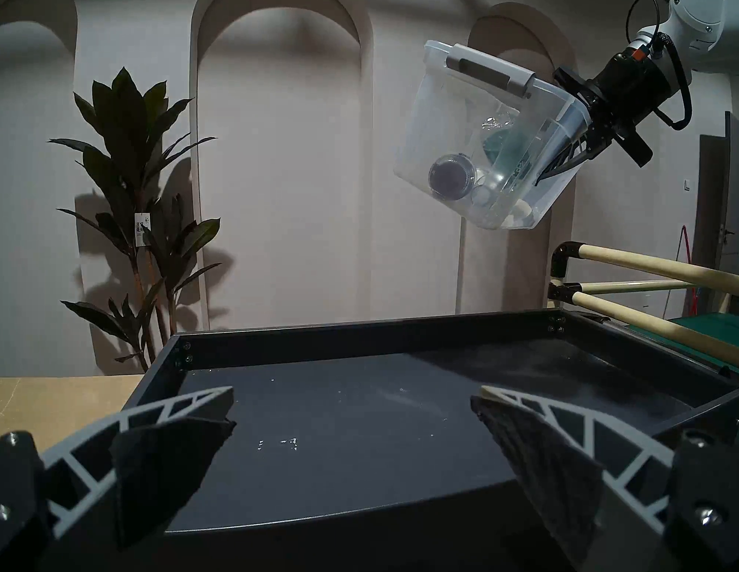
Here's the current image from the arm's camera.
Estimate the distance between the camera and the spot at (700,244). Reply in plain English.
It's 3.208 metres away.
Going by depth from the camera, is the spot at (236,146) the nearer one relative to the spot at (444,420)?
No
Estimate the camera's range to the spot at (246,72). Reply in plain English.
The camera is 1.640 metres from the spot at (246,72).
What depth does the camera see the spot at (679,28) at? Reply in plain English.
About 0.282 metres.
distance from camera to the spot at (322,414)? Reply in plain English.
The camera is 0.408 metres from the spot at (322,414).
